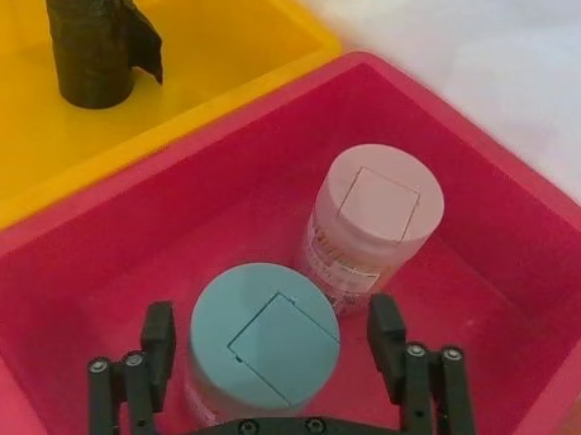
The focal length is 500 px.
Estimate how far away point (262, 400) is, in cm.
14.7
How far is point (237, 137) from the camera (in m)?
0.229
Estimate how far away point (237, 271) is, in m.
0.167
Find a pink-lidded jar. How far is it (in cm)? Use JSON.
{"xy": [380, 199], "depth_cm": 19.8}
